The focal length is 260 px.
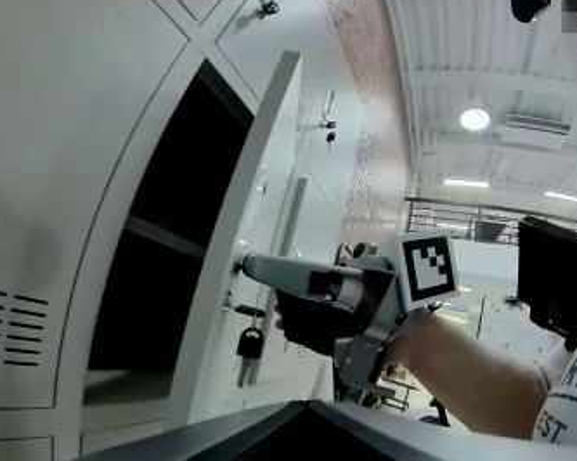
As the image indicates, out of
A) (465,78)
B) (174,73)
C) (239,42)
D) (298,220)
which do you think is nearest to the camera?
(174,73)

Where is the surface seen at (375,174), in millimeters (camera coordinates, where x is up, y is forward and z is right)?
(644, 2848, 950)

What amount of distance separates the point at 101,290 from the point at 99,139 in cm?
13.8

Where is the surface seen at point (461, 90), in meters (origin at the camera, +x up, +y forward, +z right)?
(2.829, 4.347, 3.256)

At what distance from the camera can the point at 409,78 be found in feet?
14.01

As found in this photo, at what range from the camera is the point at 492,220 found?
177.18 inches

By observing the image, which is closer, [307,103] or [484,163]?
[307,103]

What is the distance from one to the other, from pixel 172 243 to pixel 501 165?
7.46 meters

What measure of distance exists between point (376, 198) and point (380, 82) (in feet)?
4.57

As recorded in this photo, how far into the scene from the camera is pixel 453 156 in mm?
5840

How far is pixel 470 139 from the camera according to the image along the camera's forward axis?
519.0 centimetres

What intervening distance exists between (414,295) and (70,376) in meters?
0.32

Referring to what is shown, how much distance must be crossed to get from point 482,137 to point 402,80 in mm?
2391

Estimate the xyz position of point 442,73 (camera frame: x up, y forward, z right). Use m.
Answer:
(3.039, 4.241, 2.787)

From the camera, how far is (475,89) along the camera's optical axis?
4170 millimetres

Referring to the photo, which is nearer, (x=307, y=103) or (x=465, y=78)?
(x=307, y=103)

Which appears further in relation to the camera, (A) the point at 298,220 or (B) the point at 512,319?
(B) the point at 512,319

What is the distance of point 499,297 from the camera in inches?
160.86

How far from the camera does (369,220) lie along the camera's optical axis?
281.0 cm

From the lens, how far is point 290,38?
1.545ft

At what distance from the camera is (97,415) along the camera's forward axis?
19.3cm

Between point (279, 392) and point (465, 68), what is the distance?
574.5cm

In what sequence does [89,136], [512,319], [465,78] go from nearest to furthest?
1. [89,136]
2. [512,319]
3. [465,78]
